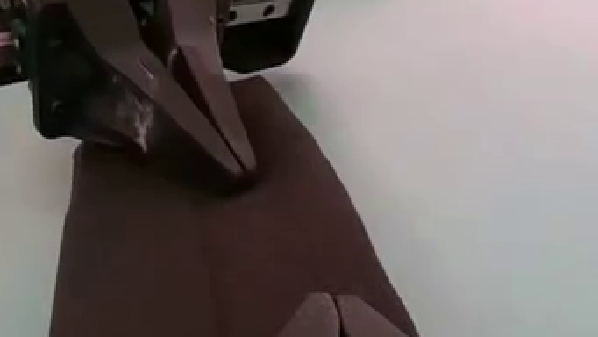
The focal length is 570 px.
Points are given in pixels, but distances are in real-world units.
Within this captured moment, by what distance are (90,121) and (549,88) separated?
194mm

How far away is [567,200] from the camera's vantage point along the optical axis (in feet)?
0.644

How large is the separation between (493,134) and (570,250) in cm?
7.2

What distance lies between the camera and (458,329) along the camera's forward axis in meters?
0.155

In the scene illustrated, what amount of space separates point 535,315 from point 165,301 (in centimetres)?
10.1

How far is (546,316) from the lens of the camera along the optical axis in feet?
0.509

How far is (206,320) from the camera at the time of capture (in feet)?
0.453

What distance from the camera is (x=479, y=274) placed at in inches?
6.80

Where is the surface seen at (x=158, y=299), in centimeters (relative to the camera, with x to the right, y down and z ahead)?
(-3.7, 3.4, 14.5)

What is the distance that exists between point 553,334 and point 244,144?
0.104 metres

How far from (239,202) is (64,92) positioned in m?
0.075

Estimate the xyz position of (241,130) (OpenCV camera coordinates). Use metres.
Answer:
(-0.019, -0.012, 0.184)

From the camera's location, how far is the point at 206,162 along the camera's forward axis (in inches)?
7.05

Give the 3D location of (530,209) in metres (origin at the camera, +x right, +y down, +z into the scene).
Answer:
(0.078, 0.014, 0.195)

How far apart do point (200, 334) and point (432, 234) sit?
0.090 m

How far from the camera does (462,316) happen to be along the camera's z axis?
15.9cm

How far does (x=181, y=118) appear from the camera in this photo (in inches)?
7.02

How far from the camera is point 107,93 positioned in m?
0.192
